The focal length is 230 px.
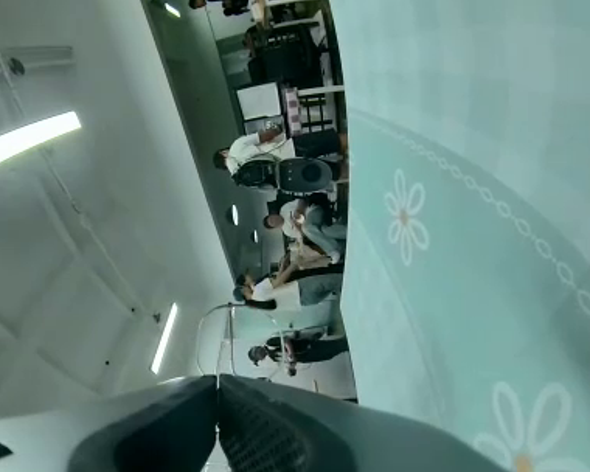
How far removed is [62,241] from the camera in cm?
207.2

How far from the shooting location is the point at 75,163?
2.27 m

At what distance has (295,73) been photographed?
244.9 centimetres

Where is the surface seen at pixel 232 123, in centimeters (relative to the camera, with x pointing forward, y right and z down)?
(656.9, -169.4, -339.5)

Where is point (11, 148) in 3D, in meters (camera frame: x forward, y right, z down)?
(0.892, -2.013, -0.783)

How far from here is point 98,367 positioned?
88.46 inches

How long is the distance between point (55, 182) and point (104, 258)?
1.40 meters

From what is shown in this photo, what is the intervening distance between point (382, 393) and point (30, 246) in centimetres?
335.6

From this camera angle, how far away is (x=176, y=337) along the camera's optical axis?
12.927 ft

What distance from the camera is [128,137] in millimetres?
2785

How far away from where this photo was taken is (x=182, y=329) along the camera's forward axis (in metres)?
4.12

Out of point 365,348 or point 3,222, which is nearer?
point 365,348

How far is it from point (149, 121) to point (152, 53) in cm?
95.1

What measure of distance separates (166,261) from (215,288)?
1211mm

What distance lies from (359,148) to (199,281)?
469.7cm

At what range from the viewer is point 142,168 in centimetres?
309.4

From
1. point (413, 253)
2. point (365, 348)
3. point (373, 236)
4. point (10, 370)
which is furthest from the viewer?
point (10, 370)

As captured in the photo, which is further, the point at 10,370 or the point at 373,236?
the point at 10,370

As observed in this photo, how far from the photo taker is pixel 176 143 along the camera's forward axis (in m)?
3.05

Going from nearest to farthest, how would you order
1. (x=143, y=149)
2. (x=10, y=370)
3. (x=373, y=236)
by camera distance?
1. (x=373, y=236)
2. (x=10, y=370)
3. (x=143, y=149)

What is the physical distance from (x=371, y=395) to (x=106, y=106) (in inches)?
161.93

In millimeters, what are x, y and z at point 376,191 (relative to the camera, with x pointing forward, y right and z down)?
(529, 178, -96)

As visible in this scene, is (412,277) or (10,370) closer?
(412,277)
